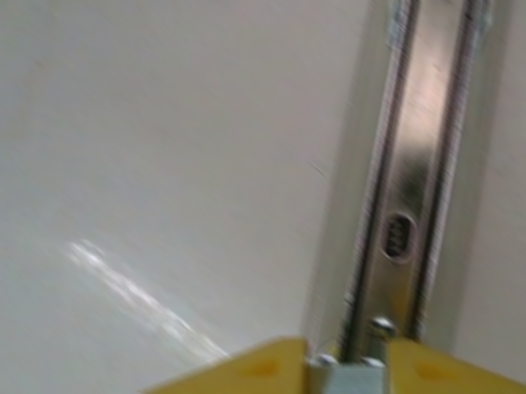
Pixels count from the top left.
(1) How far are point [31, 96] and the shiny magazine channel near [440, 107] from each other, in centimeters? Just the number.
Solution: 11.3
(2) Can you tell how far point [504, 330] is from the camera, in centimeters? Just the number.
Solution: 13.6
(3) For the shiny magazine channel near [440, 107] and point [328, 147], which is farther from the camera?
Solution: point [328, 147]
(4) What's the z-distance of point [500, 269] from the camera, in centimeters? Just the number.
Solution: 13.6
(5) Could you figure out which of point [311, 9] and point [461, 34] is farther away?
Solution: point [311, 9]
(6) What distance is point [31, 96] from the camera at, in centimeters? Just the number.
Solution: 16.6
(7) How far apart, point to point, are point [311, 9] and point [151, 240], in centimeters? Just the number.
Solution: 7.4
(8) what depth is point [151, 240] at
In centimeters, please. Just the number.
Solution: 15.8
